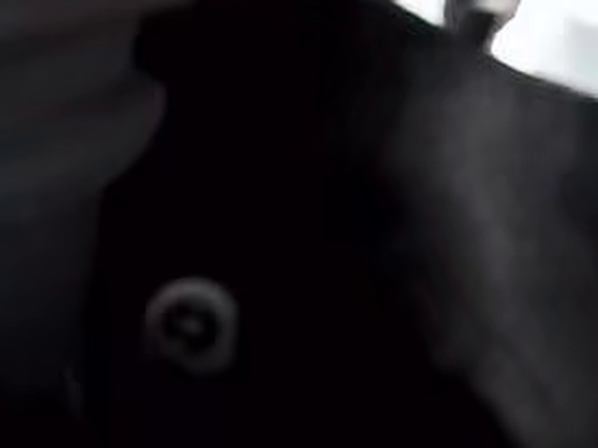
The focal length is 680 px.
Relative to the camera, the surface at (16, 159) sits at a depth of 58 millimeters.
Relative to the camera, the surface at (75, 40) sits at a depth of 58 millimeters.
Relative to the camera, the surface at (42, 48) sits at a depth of 57 millimeters.
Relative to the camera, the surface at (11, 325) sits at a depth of 63 millimeters.
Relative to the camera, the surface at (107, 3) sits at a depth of 59 millimeters.
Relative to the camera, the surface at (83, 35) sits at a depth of 59 millimeters.
